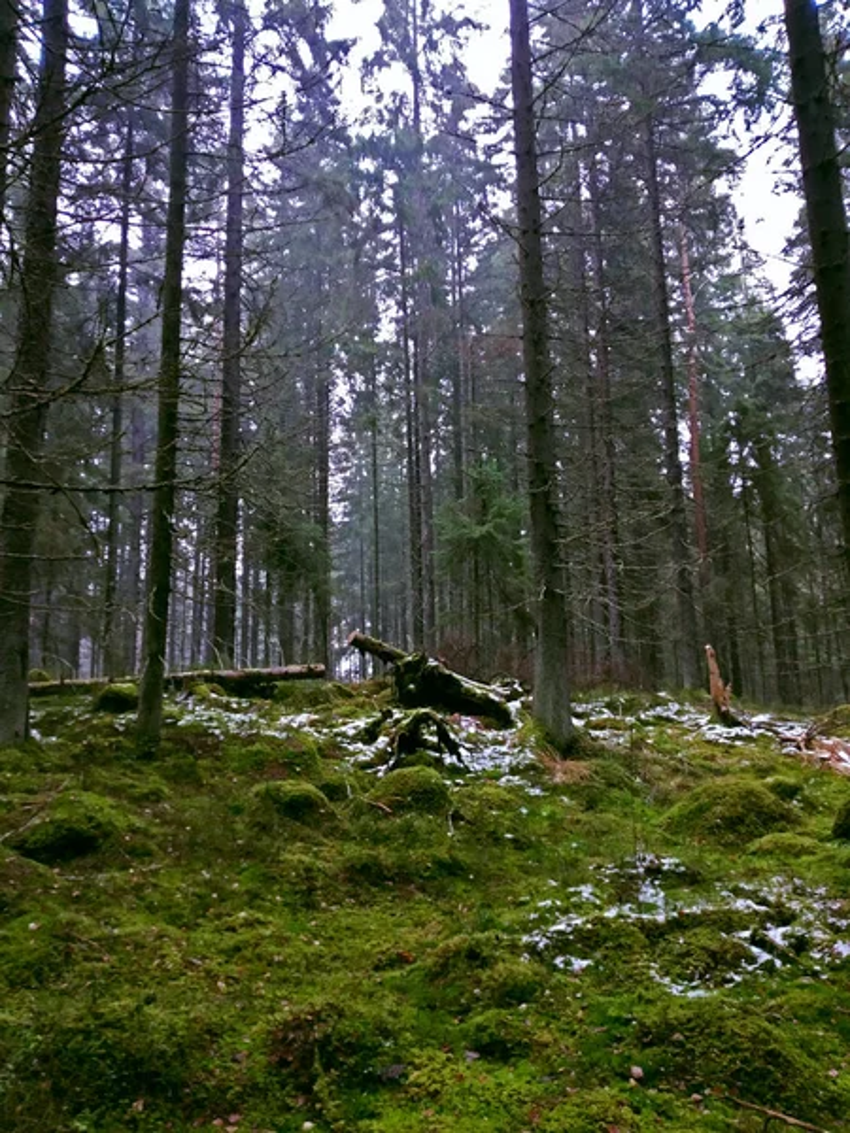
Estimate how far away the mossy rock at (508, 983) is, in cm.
381.2
